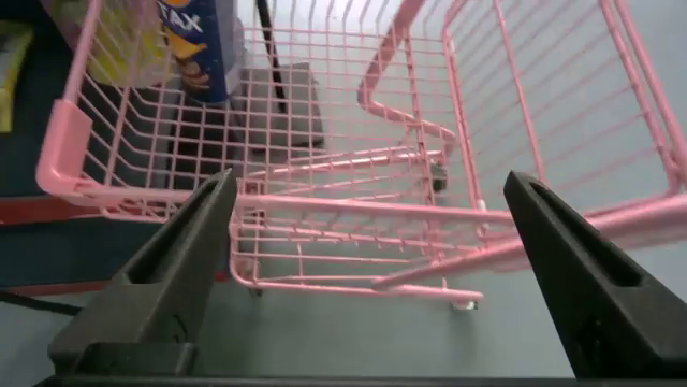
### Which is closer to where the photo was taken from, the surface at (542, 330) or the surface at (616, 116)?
The surface at (542, 330), it seems.

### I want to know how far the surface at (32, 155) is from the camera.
About 49.7 cm.

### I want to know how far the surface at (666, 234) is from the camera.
Roughly 20.4 cm from the viewpoint.

